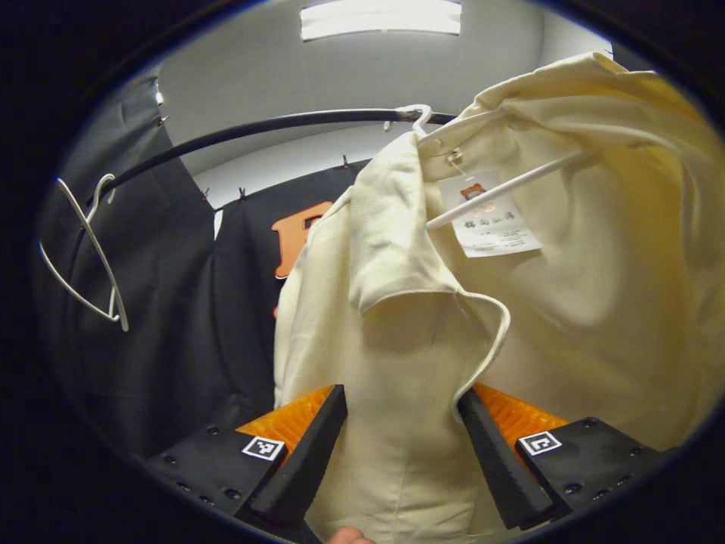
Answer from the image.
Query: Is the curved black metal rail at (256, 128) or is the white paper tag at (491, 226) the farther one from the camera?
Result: curved black metal rail
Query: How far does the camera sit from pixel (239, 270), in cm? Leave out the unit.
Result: 93.5
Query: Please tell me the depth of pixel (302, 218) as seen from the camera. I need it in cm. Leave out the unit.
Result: 97.6
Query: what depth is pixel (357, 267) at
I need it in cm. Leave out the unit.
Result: 15.1
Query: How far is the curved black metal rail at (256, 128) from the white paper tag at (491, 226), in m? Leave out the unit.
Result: 0.282
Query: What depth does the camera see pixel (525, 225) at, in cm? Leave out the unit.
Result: 14.5
